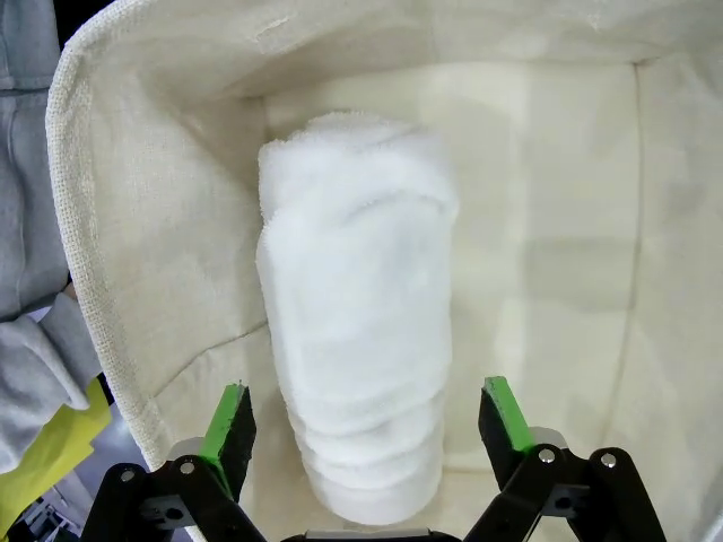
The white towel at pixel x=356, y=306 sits 15.5 centimetres from the camera.
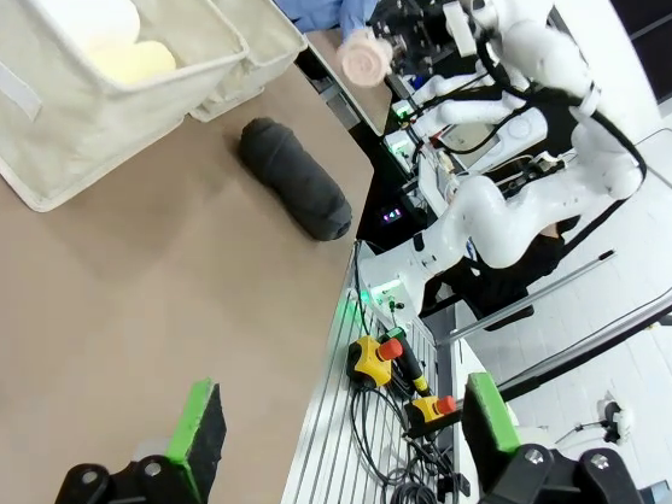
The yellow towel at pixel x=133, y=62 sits 38.1 centimetres from the camera.
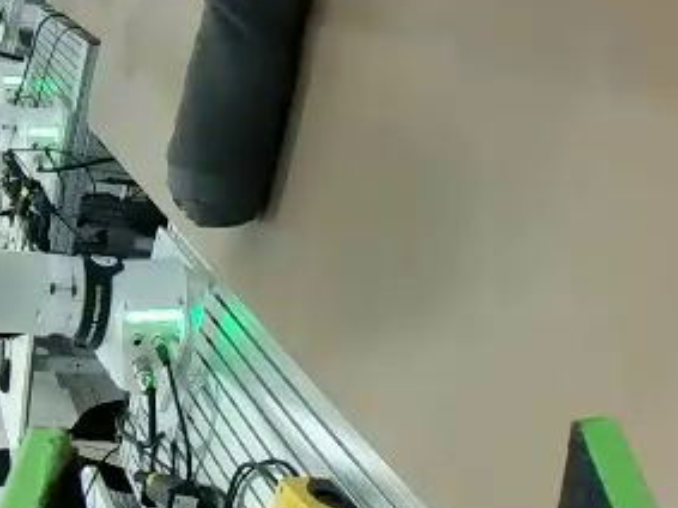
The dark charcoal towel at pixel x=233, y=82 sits 61.4 centimetres from the camera.
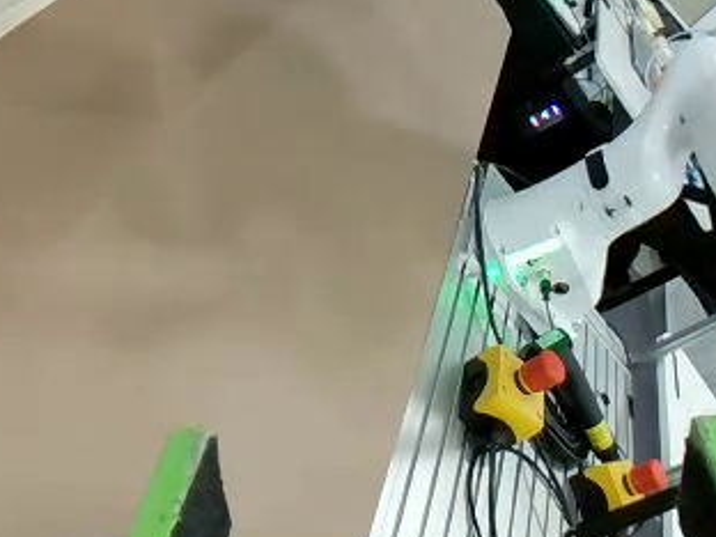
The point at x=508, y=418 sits 82.5 centimetres from the camera.
